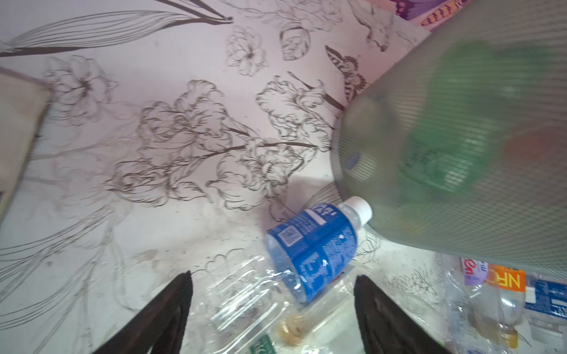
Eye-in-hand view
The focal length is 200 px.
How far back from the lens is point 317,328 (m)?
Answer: 0.221 metres
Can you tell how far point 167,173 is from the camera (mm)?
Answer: 196 millimetres
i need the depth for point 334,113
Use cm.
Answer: 28.5 centimetres
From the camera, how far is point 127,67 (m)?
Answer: 0.200 metres
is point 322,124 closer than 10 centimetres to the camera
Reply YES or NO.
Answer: NO
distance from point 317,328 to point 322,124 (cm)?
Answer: 23.1 centimetres
